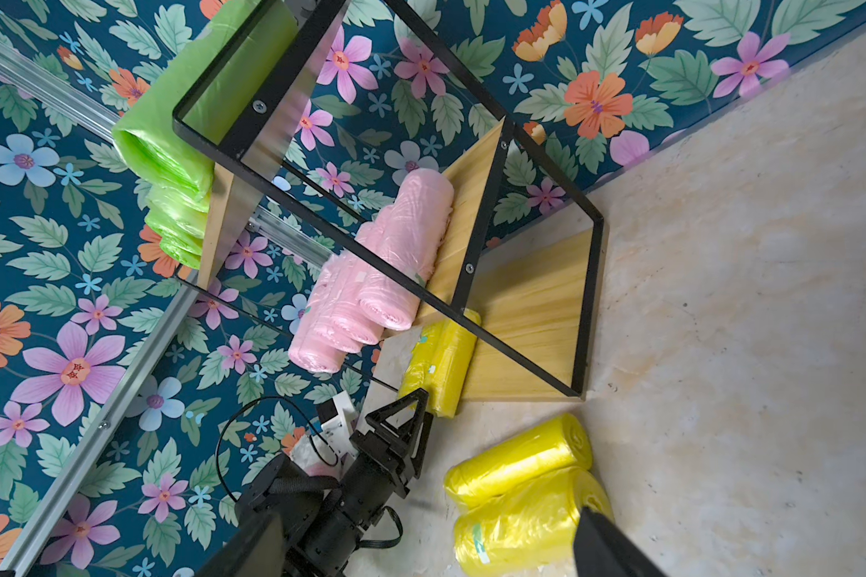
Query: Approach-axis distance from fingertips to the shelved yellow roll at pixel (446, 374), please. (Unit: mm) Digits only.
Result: 329
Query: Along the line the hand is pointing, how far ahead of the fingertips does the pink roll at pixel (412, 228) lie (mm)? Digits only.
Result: 252
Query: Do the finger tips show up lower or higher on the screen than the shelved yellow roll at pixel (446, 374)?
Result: lower
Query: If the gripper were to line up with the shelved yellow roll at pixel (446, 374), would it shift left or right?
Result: right
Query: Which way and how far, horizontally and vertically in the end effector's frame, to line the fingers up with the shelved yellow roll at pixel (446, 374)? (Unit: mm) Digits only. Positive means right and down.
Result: [34, 178]
